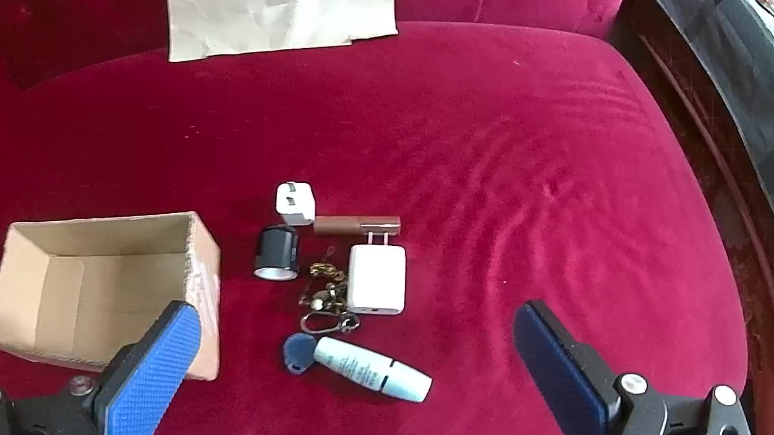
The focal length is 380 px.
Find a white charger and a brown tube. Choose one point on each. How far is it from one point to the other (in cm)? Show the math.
White charger: pixel (375, 284), depth ≈ 27.7 cm
Brown tube: pixel (327, 226), depth ≈ 31.3 cm
Difference in the image plane ≈ 5.5 cm
Depth difference = 31.3 − 27.7 = 3.6 cm
Straight-line distance = √(difference in the image plane² + depth difference²) = √(5.5² + 3.6²) = 6.6 cm
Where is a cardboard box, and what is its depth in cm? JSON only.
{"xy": [80, 287], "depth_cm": 28.0}
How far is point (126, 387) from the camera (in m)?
0.065
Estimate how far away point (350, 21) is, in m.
0.456
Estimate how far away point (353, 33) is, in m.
0.455
